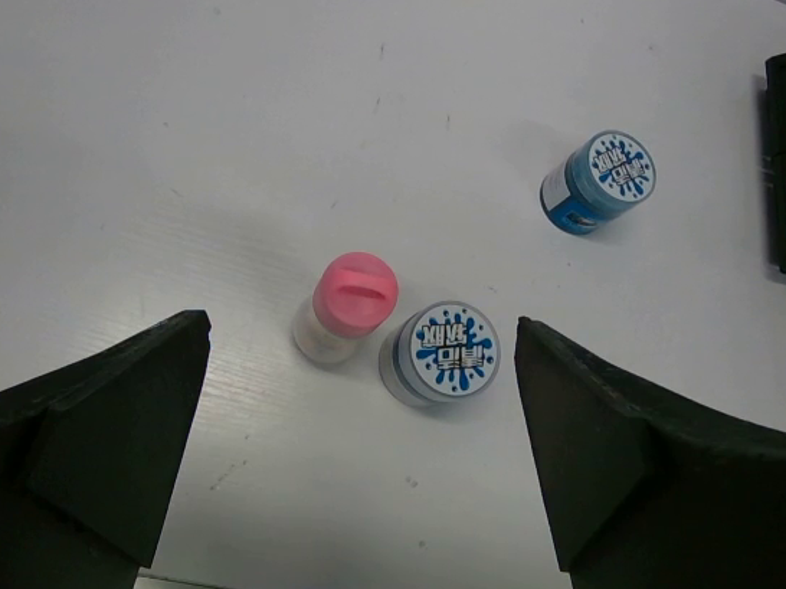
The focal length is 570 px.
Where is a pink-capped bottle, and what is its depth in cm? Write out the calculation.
Pixel: (354, 297)
Edge pixels: (319, 284), (370, 332)
Size in pixels = sqrt((370 - 319)^2 + (332 - 284)^2) = 70 px
Actual size: about 3.7 cm
Depth = focal length * actual size / size in pixels = 570 * 3.7 / 70 = 30.1 cm
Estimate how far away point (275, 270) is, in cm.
41.3
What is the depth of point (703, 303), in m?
0.50
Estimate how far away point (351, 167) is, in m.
0.45
